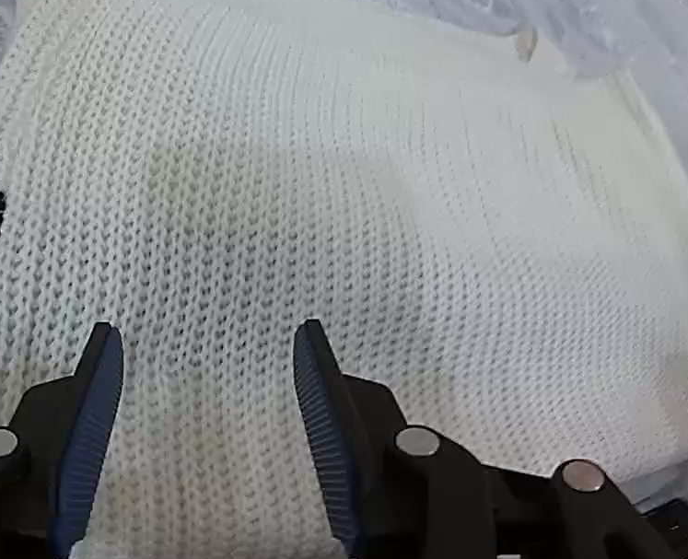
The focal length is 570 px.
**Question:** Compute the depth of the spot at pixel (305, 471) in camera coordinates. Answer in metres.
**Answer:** 0.16 m

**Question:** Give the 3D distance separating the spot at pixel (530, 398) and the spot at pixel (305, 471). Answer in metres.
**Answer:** 0.10 m

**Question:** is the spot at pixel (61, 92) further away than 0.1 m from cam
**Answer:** Yes

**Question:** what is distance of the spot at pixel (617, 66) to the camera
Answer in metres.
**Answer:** 0.42 m

